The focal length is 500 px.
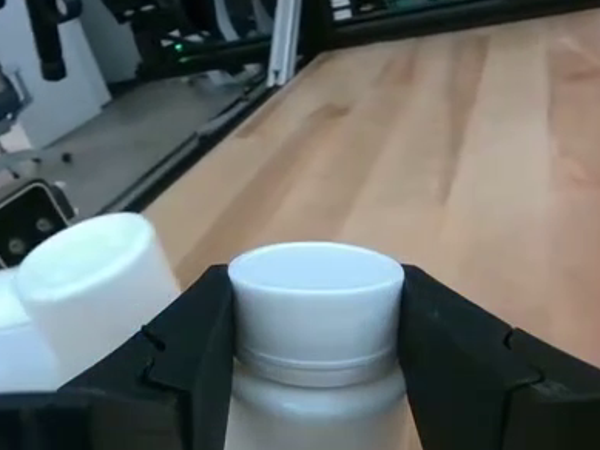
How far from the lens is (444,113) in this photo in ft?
0.973

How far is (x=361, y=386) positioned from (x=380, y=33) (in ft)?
1.588

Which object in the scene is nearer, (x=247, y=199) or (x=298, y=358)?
(x=298, y=358)

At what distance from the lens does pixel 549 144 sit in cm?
24.1

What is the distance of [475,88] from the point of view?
1.042 feet

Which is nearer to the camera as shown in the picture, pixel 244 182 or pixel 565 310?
pixel 565 310

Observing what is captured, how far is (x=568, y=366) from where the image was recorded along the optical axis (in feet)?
0.217

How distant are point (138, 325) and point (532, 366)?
0.353 ft

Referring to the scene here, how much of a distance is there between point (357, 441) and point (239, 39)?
59.4 cm

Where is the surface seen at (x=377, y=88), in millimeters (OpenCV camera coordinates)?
(54, -98, 359)

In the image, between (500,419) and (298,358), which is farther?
(298,358)

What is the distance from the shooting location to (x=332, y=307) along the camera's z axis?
0.287ft

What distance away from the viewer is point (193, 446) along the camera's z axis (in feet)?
0.222

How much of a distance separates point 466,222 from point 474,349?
14.1cm

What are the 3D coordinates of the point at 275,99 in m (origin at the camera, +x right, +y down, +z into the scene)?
(-0.020, -0.099, 0.392)

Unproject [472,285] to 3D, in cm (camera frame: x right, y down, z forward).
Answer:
(5.8, 2.0, 17.4)

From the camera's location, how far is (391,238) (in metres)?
0.207

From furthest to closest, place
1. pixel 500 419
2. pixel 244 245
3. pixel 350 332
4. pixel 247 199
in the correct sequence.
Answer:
pixel 247 199
pixel 244 245
pixel 350 332
pixel 500 419

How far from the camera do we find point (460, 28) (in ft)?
1.596

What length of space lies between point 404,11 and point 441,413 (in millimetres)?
521

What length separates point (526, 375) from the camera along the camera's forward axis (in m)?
0.064

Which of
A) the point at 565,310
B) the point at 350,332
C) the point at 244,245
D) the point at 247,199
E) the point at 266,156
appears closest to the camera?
the point at 350,332

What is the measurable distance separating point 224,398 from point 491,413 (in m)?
0.043
